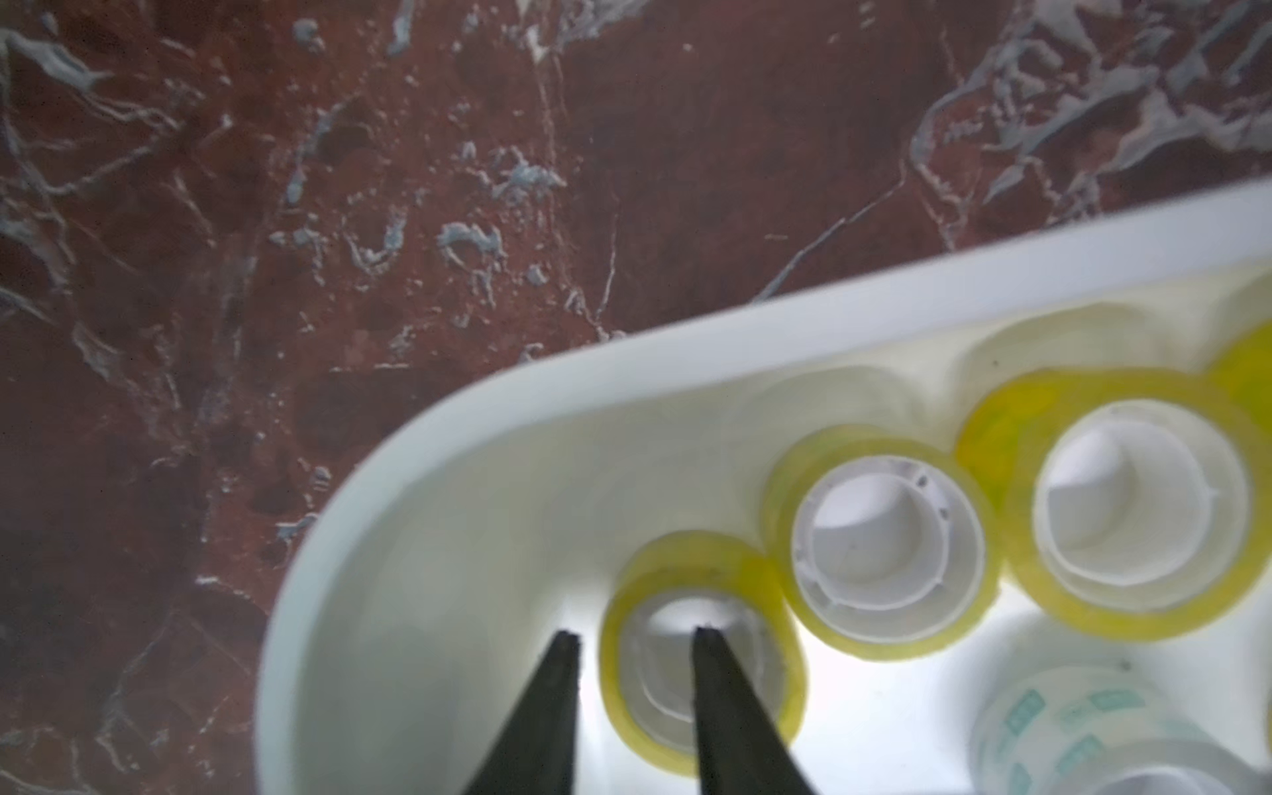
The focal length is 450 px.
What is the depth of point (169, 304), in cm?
12.3
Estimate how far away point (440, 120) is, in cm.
10.8
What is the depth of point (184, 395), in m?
0.13
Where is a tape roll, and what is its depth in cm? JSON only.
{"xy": [881, 544], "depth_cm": 10.3}
